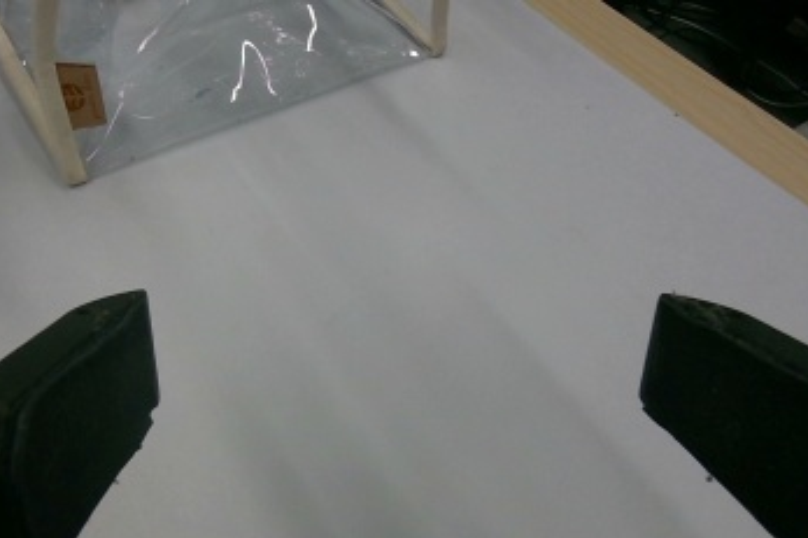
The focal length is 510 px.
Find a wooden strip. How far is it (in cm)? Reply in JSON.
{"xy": [792, 161], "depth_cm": 33.8}
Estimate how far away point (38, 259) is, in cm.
23.8
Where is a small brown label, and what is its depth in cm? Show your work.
Pixel: (78, 75)
Edge pixels: (75, 64), (90, 127)
Apparent size = √((90 − 75)² + (127 − 64)²) = 65 px
Actual size ≈ 3.0 cm
Depth = focal length × actual size / apparent size = 510 × 3.0 / 65 = 23.5 cm
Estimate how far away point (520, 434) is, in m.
0.211
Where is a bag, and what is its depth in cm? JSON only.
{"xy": [136, 75], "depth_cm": 31.1}
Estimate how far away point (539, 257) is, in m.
0.259
